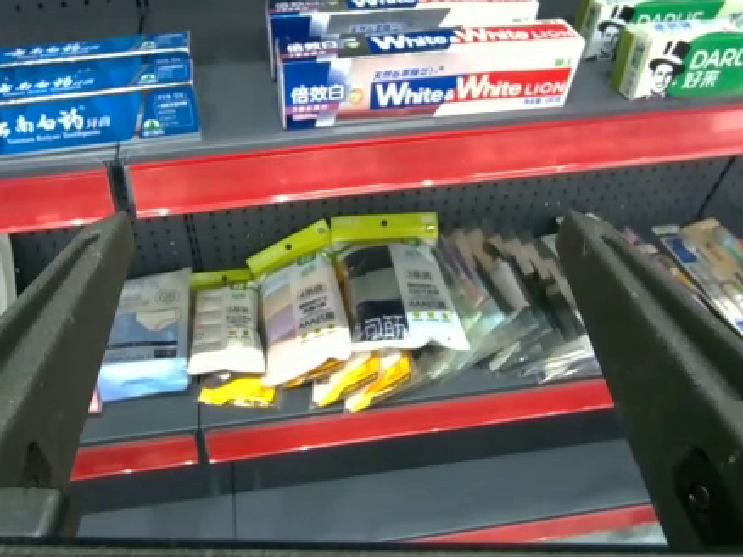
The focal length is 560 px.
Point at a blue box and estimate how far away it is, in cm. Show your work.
Location: (87, 107)
Opposite edges: (62, 65), (69, 148)
Span in the image = sqrt((69 - 62)**2 + (148 - 65)**2) = 83 px
True span ~ 6.2 cm
Distance from the camera = focal length * true span / span in the image = 560 * 6.2 / 83 = 41.8 cm
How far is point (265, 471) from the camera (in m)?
0.976
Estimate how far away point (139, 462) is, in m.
0.709
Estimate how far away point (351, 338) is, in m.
0.685
